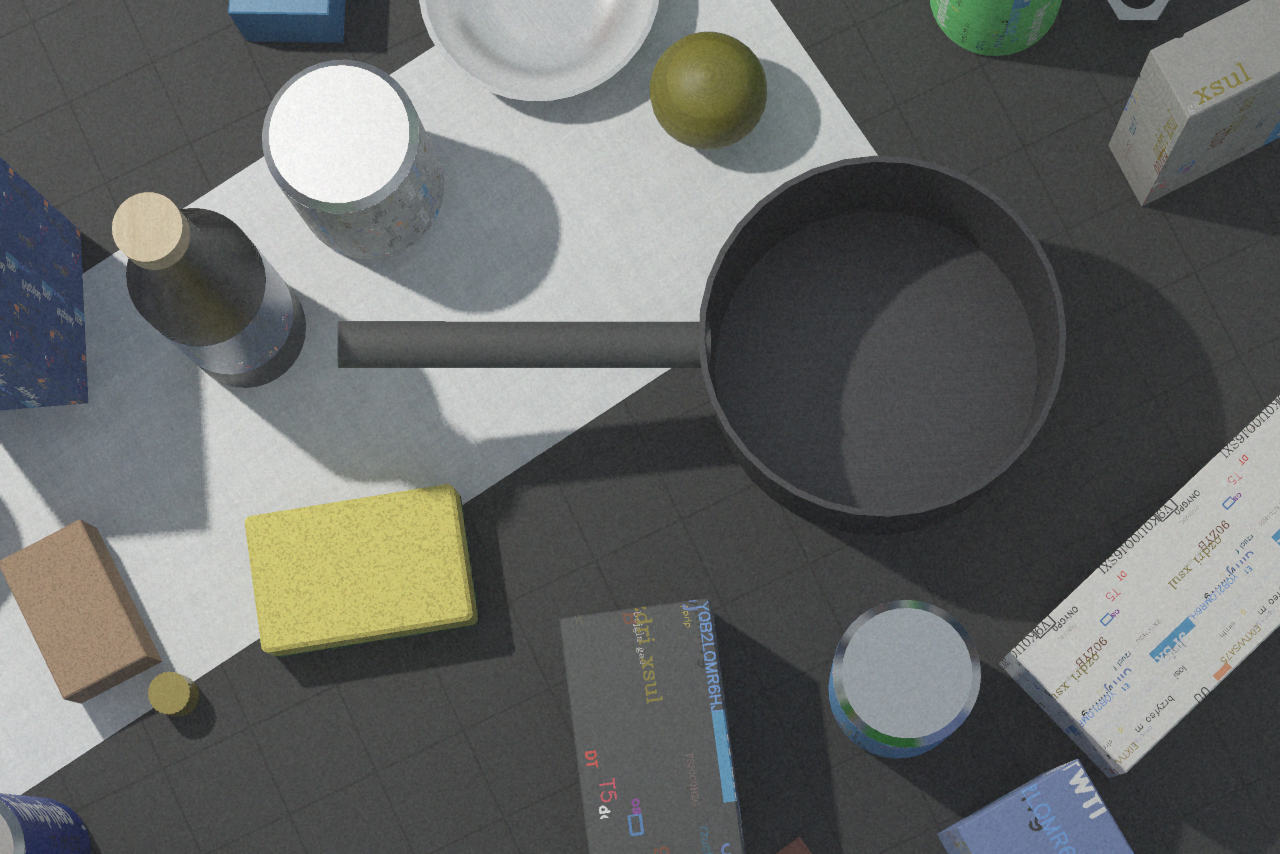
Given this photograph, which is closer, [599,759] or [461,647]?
[599,759]

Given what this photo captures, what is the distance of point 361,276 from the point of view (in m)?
1.457

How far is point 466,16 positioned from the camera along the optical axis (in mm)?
1468

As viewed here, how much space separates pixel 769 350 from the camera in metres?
1.437

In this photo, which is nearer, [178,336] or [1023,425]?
[178,336]

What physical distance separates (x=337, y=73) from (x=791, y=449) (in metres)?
0.288

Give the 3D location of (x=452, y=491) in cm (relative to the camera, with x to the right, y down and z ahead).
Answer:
(-9.1, 3.1, 140.4)

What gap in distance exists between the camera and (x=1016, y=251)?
54.48 inches

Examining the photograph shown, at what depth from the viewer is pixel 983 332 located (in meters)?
1.433

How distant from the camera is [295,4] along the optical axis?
4.688 ft

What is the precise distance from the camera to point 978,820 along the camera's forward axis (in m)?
1.236

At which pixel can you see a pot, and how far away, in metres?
(832, 343), 1.436 metres

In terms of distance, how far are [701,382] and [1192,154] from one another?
0.263 m

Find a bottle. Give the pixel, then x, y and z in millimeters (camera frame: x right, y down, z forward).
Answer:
(209, 290), at (-191, -61, 1289)

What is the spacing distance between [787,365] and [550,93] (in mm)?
179

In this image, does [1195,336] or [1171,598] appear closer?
[1171,598]

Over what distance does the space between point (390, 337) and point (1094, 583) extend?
1.127 feet

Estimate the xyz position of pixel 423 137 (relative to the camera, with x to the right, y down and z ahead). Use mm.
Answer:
(-103, -137, 1375)

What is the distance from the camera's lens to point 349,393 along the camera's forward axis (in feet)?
4.751
